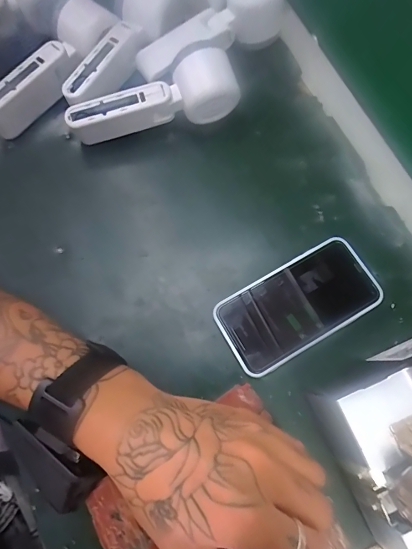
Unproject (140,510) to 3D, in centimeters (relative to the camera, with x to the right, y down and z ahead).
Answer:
(-3.7, 13.3, 19.5)

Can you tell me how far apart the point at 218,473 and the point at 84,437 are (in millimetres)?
84

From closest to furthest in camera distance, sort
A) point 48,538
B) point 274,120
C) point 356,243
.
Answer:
point 48,538 < point 356,243 < point 274,120

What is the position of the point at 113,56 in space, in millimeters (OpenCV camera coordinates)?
(-89, -211, 335)

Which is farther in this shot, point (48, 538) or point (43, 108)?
point (43, 108)

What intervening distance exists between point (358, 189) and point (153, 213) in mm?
208

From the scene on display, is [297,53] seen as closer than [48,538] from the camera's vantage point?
No

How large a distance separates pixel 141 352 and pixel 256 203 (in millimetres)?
182

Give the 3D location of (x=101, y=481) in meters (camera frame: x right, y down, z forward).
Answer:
(-0.075, 0.149, 0.248)

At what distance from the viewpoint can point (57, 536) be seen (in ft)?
0.887

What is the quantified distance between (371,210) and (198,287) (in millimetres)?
189

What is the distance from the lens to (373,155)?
0.354 m

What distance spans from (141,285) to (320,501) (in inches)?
8.46

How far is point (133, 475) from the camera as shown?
0.652 ft

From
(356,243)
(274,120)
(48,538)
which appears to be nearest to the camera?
(48,538)

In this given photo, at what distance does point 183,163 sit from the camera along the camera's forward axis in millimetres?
354

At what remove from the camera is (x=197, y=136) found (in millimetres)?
359

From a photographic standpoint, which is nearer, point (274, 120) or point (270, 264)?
point (270, 264)

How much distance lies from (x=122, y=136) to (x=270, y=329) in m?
0.245

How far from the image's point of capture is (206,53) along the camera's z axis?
321 mm

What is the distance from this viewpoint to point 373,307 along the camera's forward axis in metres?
0.312

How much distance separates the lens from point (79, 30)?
0.331 metres

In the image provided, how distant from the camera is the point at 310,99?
1.226 ft
